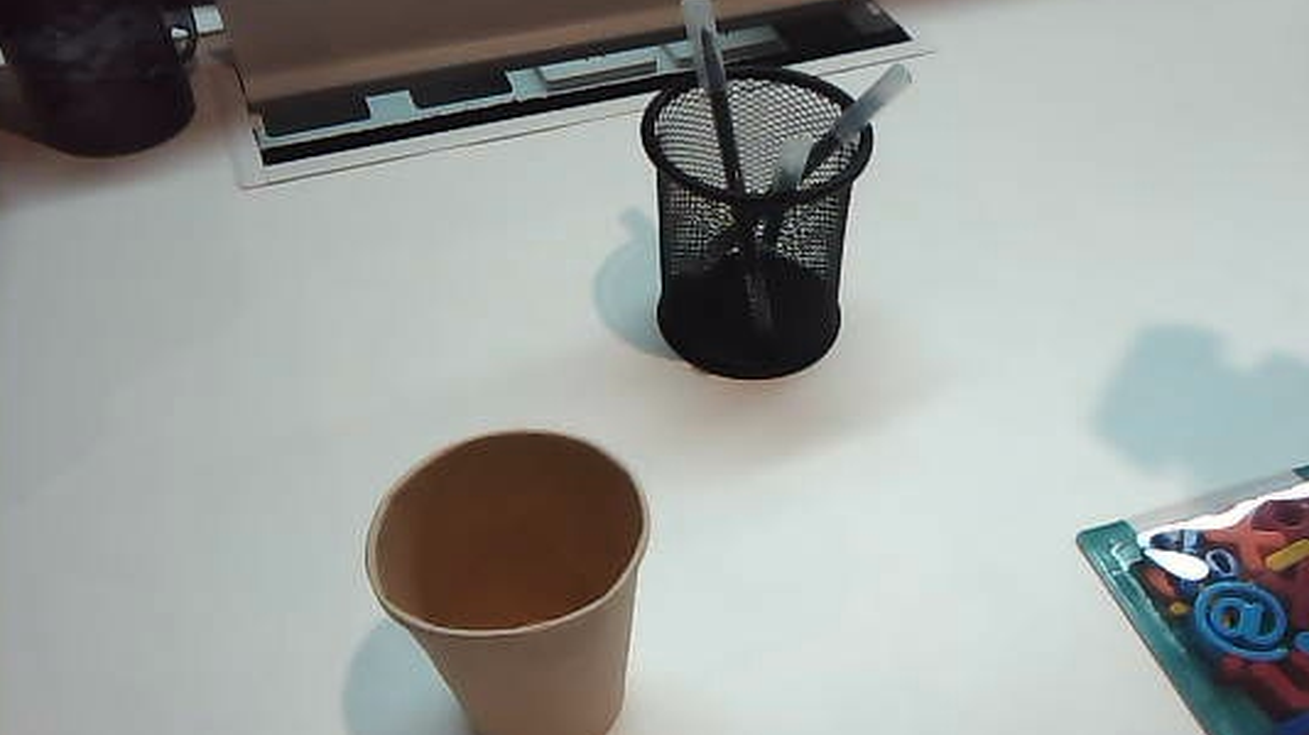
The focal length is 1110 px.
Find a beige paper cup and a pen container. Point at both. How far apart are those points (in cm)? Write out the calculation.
Beige paper cup: pixel (503, 552), depth ~ 36.1 cm
Pen container: pixel (748, 258), depth ~ 43.2 cm
Offset in the image plane ~ 13.3 cm
Depth offset = 43.2 - 36.1 = 7.1 cm
Straight-line distance = sqrt(offset in the image plane**2 + depth offset**2) = sqrt(13.3**2 + 7.1**2) = 15.1 cm
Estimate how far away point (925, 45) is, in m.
0.67
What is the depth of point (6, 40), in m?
0.52
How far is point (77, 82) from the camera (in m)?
0.53
